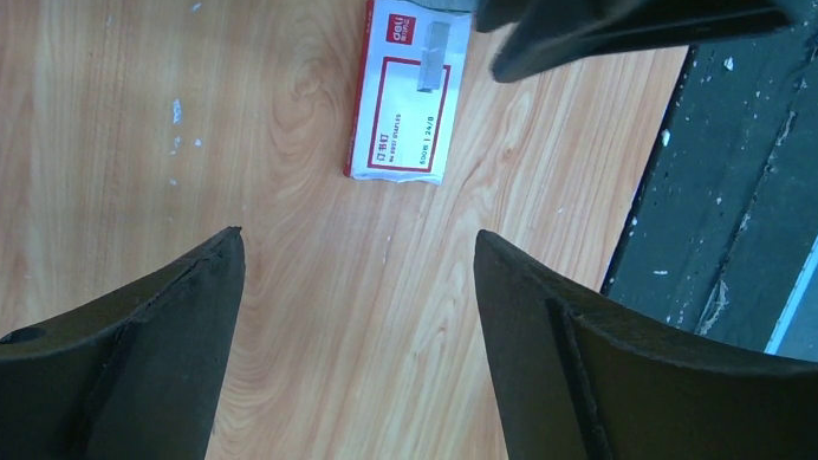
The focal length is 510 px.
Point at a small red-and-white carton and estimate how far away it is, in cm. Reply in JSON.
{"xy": [402, 94], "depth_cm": 19.2}
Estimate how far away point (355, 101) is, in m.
0.20
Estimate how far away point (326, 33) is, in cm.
19.2
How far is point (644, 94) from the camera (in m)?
0.23
